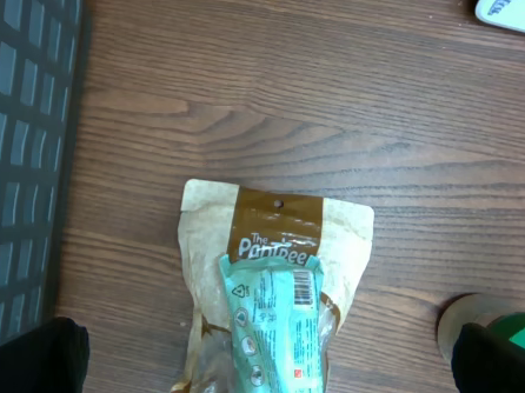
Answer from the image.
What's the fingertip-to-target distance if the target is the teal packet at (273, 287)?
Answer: about 17.2 centimetres
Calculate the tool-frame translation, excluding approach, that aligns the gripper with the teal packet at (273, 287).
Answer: right: 0.6 centimetres; down: 9.6 centimetres
